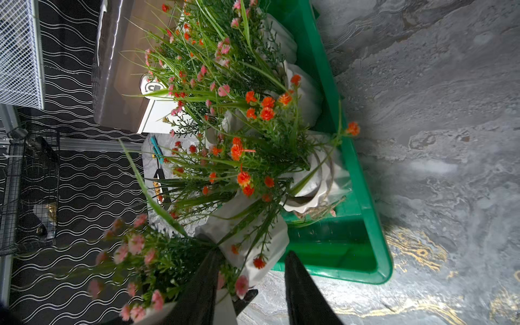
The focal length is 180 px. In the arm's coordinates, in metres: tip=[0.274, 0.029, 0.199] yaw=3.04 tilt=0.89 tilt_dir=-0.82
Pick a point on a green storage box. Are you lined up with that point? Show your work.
Green storage box: pixel (340, 247)
Where the gripper would land if it went straight down: (355, 211)
Error right in the picture ≈ -0.017 m
Error up in the picture ≈ -0.044 m
Picture right, in the arm's axes = (cos(yaw), sin(yaw)) = (cos(3.04), sin(3.04)) = (-0.995, 0.101)
Picture up, in the arm's axes = (-sin(yaw), cos(yaw)) = (-0.101, -0.995)
Move = error right × picture right + error up × picture up = -0.017 × (-0.995, 0.101) + (-0.044) × (-0.101, -0.995) = (0.021, 0.042) m
Target = tip + move = (0.274, 0.029) + (0.021, 0.042) = (0.295, 0.071) m
Distance to move = √(0.021² + 0.042²) = 0.047 m
Lined up (within 0.02 m)? 0.047 ≥ 0.02, so no
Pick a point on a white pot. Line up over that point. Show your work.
White pot: pixel (311, 98)
Where the gripper would land if it went straight down: (355, 211)
Error right in the picture ≈ -0.035 m
Error up in the picture ≈ 0.134 m
Picture right, in the arm's axes = (cos(yaw), sin(yaw)) = (cos(3.04), sin(3.04)) = (-0.995, 0.101)
Picture up, in the arm's axes = (-sin(yaw), cos(yaw)) = (-0.101, -0.995)
Move = error right × picture right + error up × picture up = -0.035 × (-0.995, 0.101) + 0.134 × (-0.101, -0.995) = (0.021, -0.137) m
Target = tip + move = (0.274, 0.029) + (0.021, -0.137) = (0.295, -0.108) m
Distance to move = √(0.021² + (-0.137)²) = 0.139 m
Lined up before moving (within 0.02 m)? 0.139 ≥ 0.02, so no
